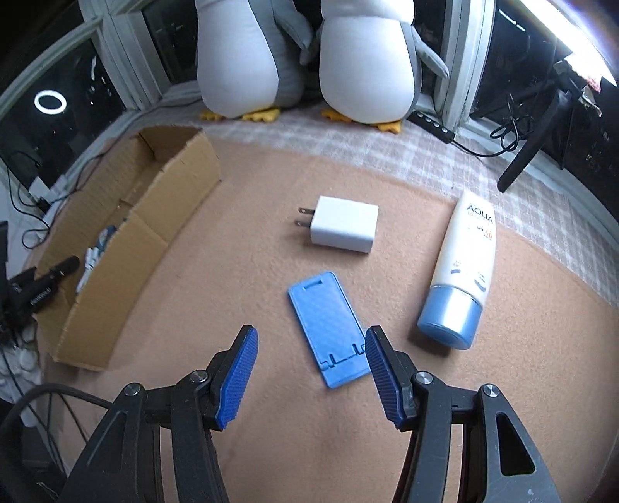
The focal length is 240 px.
How long would a straight line from the blue stand located at (329,329) to the mat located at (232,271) be, in centimeters? Number only. 9.1
Looking at the white charger, how wide is it, in centimeters? Number only. 3.9
What's the blue stand's width, in centimeters? Number only. 3.7
